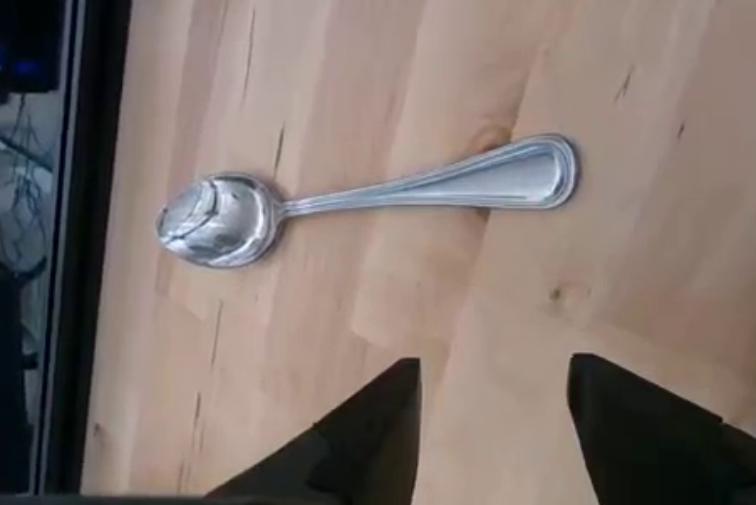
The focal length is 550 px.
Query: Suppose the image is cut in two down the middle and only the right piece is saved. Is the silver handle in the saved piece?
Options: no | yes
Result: yes
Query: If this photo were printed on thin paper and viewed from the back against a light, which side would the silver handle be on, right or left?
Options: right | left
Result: left
